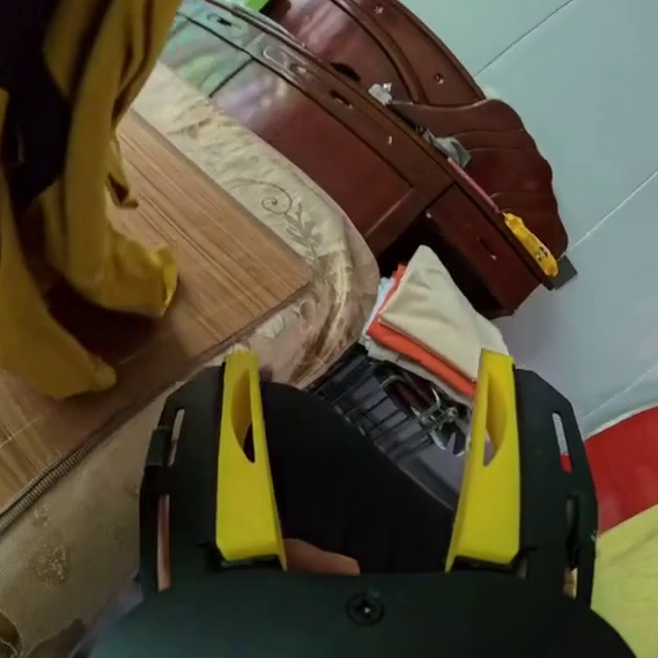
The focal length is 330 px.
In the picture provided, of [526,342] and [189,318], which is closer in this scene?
[189,318]

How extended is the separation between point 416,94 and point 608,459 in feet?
5.91

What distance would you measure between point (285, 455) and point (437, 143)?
1064mm

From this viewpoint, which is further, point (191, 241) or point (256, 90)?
point (256, 90)

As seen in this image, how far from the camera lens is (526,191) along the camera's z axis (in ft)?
3.27

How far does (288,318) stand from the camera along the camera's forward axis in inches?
22.89

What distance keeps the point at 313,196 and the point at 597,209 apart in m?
1.09

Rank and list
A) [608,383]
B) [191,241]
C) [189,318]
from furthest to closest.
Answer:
[608,383]
[191,241]
[189,318]

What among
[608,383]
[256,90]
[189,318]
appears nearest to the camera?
[189,318]

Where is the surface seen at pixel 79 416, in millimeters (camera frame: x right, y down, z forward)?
(-230, 73, 244)

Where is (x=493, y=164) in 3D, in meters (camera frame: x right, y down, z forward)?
(0.571, -0.606, 1.001)

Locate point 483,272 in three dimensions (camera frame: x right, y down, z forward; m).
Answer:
(0.481, -0.185, 0.943)

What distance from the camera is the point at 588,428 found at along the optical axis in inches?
51.78

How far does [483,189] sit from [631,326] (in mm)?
923

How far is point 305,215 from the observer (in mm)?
849

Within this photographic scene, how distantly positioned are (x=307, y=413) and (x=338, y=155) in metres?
0.82

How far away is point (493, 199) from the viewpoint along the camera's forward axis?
1027 millimetres

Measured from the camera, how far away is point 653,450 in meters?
0.92

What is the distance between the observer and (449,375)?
0.69 meters

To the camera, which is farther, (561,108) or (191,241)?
(561,108)

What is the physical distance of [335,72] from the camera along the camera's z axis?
90.9 cm

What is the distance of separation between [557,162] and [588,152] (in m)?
0.14

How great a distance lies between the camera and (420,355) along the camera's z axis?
72.3 cm
